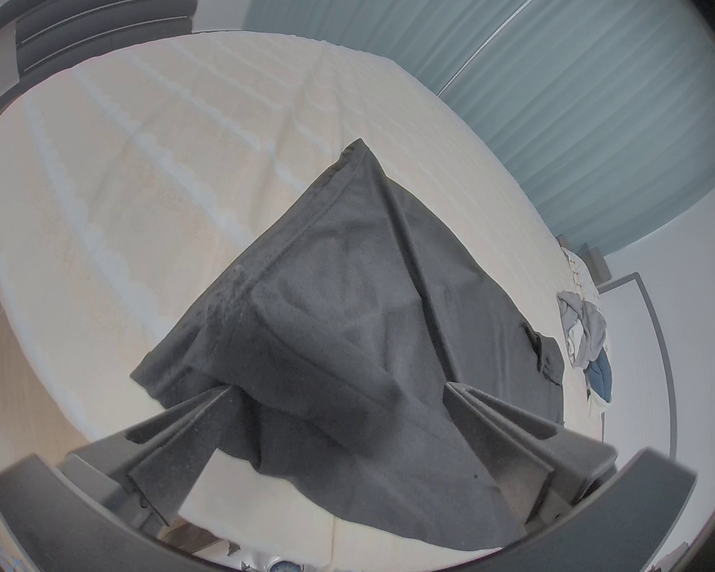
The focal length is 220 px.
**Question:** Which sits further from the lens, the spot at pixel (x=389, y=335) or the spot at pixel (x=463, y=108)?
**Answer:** The spot at pixel (x=463, y=108) is further.

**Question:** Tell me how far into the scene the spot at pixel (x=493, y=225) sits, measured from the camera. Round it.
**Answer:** Roughly 41 cm from the viewpoint.

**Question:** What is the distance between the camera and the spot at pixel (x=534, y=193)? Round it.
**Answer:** Depth: 126 cm.

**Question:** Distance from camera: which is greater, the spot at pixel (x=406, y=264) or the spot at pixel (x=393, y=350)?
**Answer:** The spot at pixel (x=406, y=264) is deeper.

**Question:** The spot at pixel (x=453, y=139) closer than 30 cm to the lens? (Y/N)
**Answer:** N

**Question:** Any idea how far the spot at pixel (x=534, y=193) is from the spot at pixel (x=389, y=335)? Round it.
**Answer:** That's roughly 179 cm.

